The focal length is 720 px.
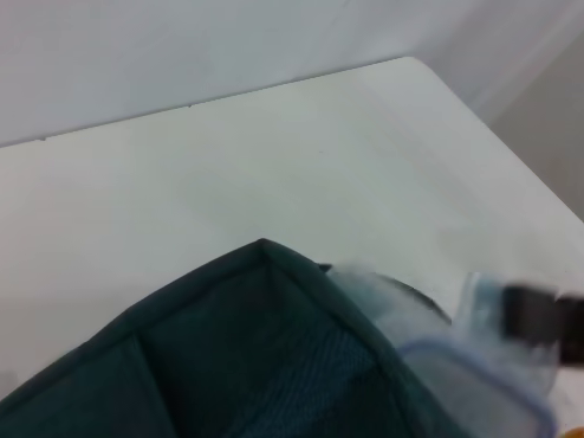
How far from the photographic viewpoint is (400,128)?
0.692 meters

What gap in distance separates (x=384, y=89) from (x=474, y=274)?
0.715 ft

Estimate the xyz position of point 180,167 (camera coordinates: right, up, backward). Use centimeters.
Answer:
(-7.7, 3.5, -49.0)

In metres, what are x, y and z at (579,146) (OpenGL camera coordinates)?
(0.595, 0.151, -1.541)

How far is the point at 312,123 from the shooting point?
615 mm

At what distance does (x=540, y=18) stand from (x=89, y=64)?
2.782 ft

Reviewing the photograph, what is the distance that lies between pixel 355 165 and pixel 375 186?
25 mm

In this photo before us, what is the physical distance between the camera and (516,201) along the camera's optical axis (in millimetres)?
726

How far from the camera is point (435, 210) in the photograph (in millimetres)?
637

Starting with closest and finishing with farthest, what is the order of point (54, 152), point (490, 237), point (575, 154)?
point (54, 152), point (490, 237), point (575, 154)

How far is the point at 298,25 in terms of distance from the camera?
549 millimetres

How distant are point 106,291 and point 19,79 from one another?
0.123m

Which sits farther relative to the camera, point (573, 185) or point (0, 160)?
point (573, 185)

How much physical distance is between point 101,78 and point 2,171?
3.12 inches

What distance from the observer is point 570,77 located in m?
1.504

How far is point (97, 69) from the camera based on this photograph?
1.370ft

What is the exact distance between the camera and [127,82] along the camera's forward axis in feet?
1.481

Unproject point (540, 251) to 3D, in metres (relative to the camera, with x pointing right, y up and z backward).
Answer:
(0.232, -0.030, -0.691)

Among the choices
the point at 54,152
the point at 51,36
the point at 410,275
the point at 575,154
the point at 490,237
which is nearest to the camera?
the point at 51,36

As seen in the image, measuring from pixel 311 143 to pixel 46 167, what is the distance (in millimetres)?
237

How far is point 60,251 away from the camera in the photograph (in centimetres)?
39.6

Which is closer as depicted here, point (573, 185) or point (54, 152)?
point (54, 152)

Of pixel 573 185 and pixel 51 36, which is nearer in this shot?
pixel 51 36
